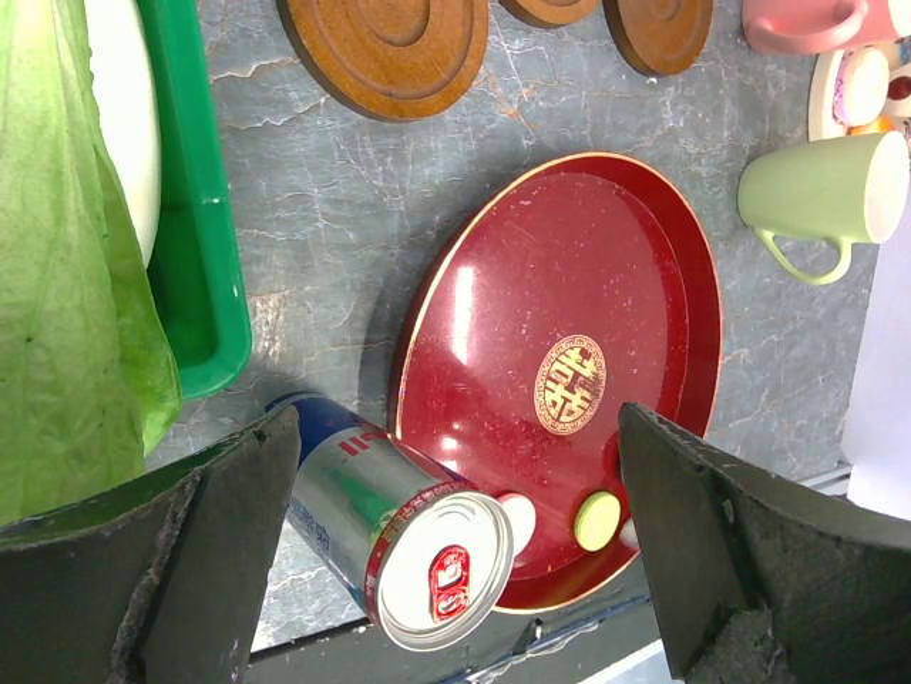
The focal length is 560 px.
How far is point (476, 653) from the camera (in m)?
0.377
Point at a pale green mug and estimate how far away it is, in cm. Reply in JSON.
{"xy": [836, 191], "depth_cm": 40.9}
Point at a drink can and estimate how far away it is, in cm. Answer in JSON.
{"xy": [409, 535], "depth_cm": 16.1}
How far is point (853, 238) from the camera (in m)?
0.421
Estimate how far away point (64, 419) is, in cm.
11.0
